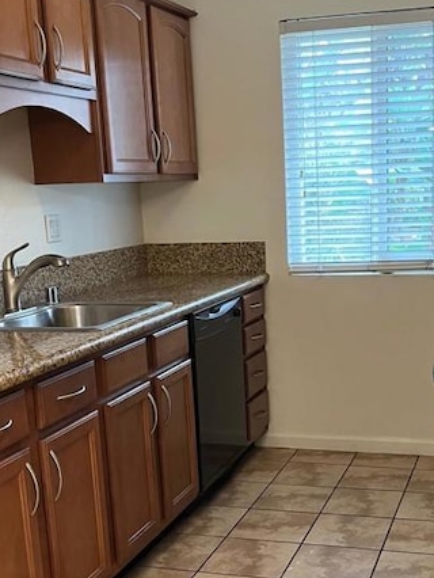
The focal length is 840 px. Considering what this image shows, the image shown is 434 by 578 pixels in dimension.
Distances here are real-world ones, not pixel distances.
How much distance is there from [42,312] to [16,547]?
124 cm

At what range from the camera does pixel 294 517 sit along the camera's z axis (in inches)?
135

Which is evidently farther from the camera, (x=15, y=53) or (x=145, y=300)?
(x=145, y=300)

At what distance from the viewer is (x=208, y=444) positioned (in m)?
3.56

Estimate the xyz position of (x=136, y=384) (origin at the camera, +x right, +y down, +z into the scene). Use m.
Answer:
(-0.28, 0.34, 2.95)

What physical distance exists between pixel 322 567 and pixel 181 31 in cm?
261

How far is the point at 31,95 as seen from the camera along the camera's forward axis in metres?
2.98

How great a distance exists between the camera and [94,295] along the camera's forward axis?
378 cm

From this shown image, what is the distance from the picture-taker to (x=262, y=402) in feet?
14.0

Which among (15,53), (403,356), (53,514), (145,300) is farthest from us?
(403,356)

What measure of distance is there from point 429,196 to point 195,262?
124 cm

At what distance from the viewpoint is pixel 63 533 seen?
2.47 metres

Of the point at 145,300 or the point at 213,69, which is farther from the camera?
the point at 213,69

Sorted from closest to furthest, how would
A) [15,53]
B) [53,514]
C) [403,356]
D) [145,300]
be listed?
[53,514] < [15,53] < [145,300] < [403,356]

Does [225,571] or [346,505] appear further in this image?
[346,505]

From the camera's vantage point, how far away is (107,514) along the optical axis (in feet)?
8.99

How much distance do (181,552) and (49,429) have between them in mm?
1012

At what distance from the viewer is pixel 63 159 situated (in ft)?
11.4

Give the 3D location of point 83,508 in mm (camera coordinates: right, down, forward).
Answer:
(-412, 679, 2590)

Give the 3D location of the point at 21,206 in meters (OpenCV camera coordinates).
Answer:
(-0.77, -0.32, 3.45)

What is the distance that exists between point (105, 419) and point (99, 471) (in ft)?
0.55

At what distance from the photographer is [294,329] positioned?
4274mm

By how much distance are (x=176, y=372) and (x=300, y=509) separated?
0.84 metres
